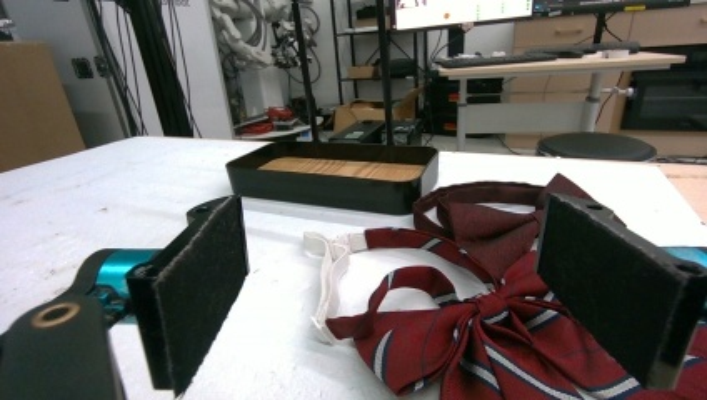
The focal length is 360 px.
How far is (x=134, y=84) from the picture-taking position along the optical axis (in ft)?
4.271

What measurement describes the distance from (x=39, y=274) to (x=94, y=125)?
2.247 m

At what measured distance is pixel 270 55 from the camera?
282.3cm

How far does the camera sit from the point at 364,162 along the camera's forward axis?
0.392m

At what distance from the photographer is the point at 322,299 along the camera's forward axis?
19.0cm

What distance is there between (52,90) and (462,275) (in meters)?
2.090

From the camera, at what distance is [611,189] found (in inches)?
12.16

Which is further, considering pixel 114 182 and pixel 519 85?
pixel 519 85

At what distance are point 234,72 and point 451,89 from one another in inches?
68.99

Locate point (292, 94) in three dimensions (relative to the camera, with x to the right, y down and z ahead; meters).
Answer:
(-0.582, -1.008, 3.470)

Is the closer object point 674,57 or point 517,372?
point 517,372

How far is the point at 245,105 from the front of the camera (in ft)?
10.301

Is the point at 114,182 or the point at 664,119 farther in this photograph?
the point at 664,119

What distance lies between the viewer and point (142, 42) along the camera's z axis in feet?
4.262

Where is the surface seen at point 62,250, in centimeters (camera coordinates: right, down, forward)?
(-23.1, 4.1, 28.5)

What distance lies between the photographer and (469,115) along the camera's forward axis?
1.796 m

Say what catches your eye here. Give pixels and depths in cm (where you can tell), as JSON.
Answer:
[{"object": "black tray", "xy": [332, 179], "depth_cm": 30.5}, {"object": "white strap", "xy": [329, 275], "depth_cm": 21.0}, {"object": "striped bow tie", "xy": [466, 332]}]

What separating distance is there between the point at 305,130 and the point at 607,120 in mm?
2079
